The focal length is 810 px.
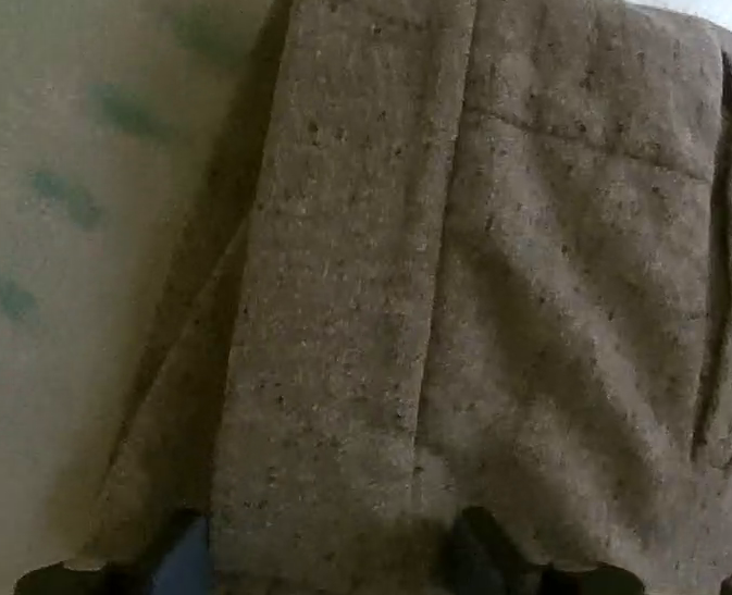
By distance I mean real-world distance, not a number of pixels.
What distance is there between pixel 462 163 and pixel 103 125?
7.8 cm

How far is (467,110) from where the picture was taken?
0.160 meters

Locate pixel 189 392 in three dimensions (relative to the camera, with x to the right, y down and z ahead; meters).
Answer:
(-0.034, 0.018, 0.158)

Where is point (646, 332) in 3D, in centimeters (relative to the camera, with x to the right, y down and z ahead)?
(5.6, 0.6, 15.8)

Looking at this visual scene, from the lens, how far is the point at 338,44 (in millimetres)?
160

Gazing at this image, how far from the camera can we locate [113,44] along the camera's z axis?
17.8 cm

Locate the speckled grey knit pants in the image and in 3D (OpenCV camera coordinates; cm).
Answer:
[568, 282], at (3.9, -0.3, 15.6)

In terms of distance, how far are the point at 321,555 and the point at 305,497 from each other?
1.1cm

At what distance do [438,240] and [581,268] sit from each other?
29 millimetres

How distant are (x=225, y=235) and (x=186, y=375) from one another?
32 mm

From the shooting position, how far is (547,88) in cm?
16.3

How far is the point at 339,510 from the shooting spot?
0.477ft

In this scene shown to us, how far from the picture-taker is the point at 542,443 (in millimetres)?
151

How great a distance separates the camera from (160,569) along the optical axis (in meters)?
0.108

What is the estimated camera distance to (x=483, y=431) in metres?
0.151
